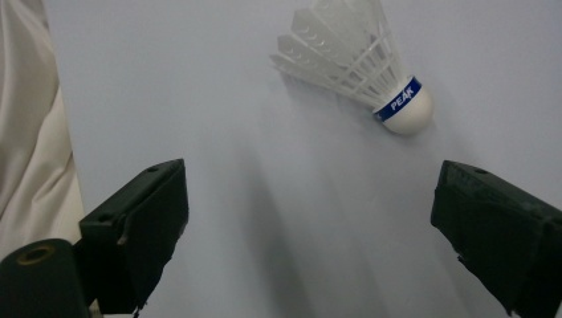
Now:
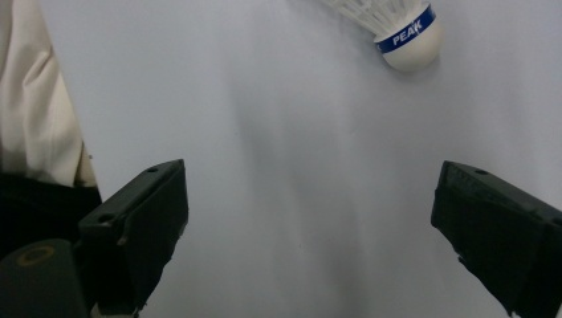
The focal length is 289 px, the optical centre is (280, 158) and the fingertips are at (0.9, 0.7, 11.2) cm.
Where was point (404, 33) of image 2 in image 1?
[400, 99]
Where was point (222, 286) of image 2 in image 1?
out of view
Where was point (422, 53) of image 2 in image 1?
[418, 115]
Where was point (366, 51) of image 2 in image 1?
[367, 124]
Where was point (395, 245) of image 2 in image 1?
out of view
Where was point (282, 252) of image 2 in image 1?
out of view
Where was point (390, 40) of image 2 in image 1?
[388, 107]
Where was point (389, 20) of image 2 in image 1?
[384, 91]
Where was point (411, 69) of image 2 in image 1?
[411, 131]
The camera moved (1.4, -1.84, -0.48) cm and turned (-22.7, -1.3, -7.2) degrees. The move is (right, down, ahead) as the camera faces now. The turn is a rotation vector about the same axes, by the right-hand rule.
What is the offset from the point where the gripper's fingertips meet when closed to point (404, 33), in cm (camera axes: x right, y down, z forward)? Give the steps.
In image 1: (400, 99)
Lens distortion: small
Without the rotation = (400, 99) rotated by (22.7, 1.3, 7.2) degrees = (445, -19)
Parallax in y = -19 − 33 = -52 px
Pixels from centre = -19 − 158 = -177 px
Depth = (focal length × move down − pixels from centre × move ahead) / parallax = (289 × (-1.84) − (-177) × (-0.48)) / (-52) = (-531.76 − 84.96) / (-52) = -616.72 / (-52) = 11.9 cm
Right of the camera = (x − centre x) × depth / focal length = (404 − 280) × 11.9 / 289 = 5.1 cm
Down from the camera = (y − centre y) × depth / focal length = (33 − 158) × 11.9 / 289 = -5.1 cm
Offset = (right, down, depth) − fingertips = (5.1, -5.1, 11.9) − (0.9, 0.7, 11.2) = (4.2, -5.8, 0.7) cm
If I closed now, would that point be between the fingertips? no
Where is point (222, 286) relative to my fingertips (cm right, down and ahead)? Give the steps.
In image 1: out of view, so can't triangulate
Estimated depth ≈ 16.9 cm
Right of the camera = (x − centre x) × depth / focal length = (222 − 280) × 16.9 / 289 = -3.4 cm
Down from the camera = (y − centre y) × depth / focal length = (286 − 158) × 16.9 / 289 = 7.5 cm
Offset = (right, down, depth) − fingertips = (-3.4, 7.5, 16.9) − (0.9, 0.7, 11.2) = (-4.3, 6.8, 5.7) cm
If I closed now, would that point be between the fingertips? no
